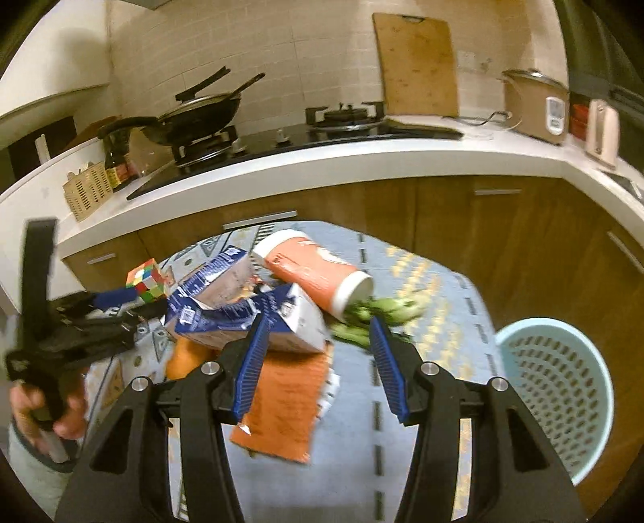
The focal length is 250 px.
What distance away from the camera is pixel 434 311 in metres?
0.24

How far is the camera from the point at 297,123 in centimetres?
83.0

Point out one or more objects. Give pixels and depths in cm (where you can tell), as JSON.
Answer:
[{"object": "orange wrapper", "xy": [285, 406], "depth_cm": 16.2}, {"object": "light blue perforated basket", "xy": [559, 386]}, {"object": "carton", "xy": [278, 322], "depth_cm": 16.2}, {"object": "white counter", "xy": [322, 160], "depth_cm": 37.5}]

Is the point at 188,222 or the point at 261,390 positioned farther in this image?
the point at 188,222

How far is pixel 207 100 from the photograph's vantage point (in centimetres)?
46.0

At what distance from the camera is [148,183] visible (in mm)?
509

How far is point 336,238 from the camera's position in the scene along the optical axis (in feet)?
1.19

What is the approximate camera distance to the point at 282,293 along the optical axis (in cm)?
17.2

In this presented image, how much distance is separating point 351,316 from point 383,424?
0.10 meters

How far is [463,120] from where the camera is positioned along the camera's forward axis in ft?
2.21

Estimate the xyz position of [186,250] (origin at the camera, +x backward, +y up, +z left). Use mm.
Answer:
(-429, 22, 258)

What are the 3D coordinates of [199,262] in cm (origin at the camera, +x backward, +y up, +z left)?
(-38.9, -0.1, 20.8)

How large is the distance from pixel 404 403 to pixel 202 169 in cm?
53.0

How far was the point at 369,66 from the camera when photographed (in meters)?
0.70

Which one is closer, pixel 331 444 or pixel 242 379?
pixel 242 379

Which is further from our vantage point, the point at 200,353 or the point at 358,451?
the point at 200,353

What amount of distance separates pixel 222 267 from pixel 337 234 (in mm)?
179

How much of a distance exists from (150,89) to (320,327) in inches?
45.16
